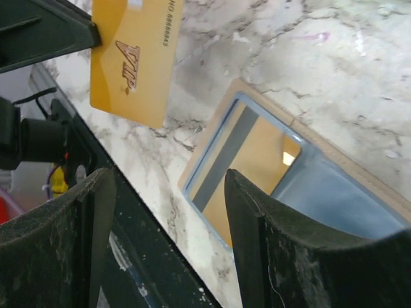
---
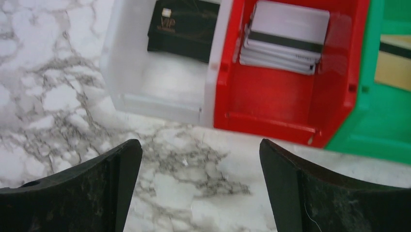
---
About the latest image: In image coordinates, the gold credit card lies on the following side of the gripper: right.
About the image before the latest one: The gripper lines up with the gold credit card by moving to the left.
